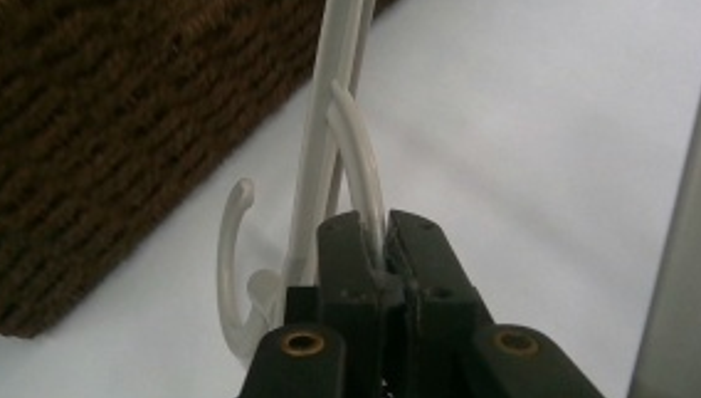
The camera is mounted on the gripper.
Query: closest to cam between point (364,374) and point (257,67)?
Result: Point (364,374) is closest.
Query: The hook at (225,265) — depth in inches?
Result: It's about 9.1in away.
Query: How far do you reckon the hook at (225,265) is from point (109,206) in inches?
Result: They're about 2.2in apart.
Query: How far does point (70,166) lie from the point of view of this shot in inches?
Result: It's about 8.0in away.
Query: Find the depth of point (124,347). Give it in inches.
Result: Roughly 9.2in from the viewpoint.
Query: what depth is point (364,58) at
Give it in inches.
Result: It's about 10.3in away.
